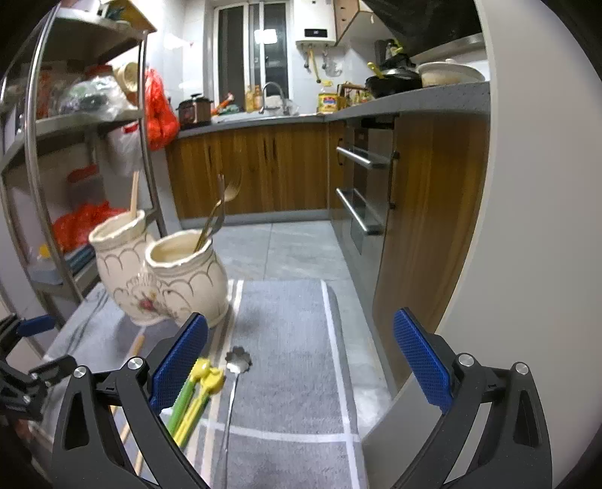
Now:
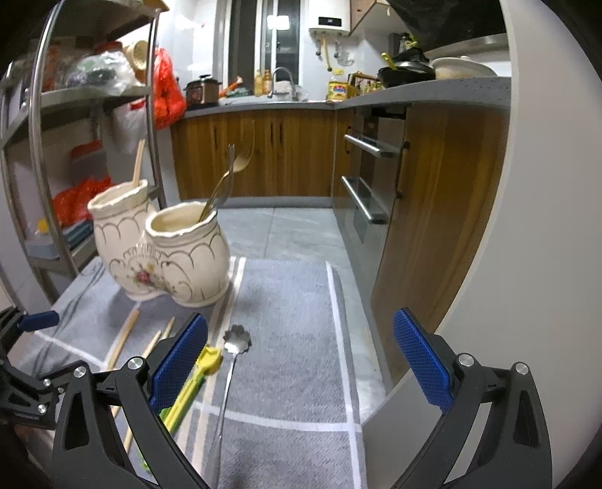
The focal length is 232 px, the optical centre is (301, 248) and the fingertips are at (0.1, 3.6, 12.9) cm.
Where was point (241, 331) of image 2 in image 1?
[242, 352]
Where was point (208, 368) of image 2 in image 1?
[212, 387]
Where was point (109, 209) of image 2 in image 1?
[110, 242]
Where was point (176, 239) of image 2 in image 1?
[175, 269]
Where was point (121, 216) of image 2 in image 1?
[122, 247]
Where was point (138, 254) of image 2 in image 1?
[140, 283]
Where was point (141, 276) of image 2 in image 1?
[144, 303]
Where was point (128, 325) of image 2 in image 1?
[134, 349]
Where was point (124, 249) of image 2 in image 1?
[127, 279]
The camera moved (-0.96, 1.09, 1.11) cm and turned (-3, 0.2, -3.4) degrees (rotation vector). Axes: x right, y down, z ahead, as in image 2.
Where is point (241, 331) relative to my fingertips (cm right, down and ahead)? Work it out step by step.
Same point in image 1: (242, 352)
Lens distortion: small
With the camera's turn undone = (242, 352) rotated by (3, -0.2, 3.4) degrees = (237, 334)
Shift in x = 237 - 241 = -4 px, too small to triangulate
Estimated depth ≈ 21.0 cm
Right of the camera ≈ -5.8 cm
Down from the camera ≈ 8.0 cm
From the fingertips = (right, down, depth) - fingertips = (-5.8, 8.0, 21.0) - (0.1, 3.6, 12.9) = (-5.9, 4.4, 8.1) cm
Is that point where the fingertips would close? no
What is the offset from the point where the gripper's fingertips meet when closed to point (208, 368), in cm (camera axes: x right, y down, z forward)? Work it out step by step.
Same point in image 1: (212, 387)
Lens distortion: too large to triangulate
Estimated depth ≈ 17.5 cm
Right of the camera ≈ -8.3 cm
Down from the camera ≈ 10.6 cm
From the fingertips = (right, down, depth) - fingertips = (-8.3, 10.6, 17.5) - (0.1, 3.6, 12.9) = (-8.4, 7.0, 4.6) cm
Is that point where the fingertips would close? no
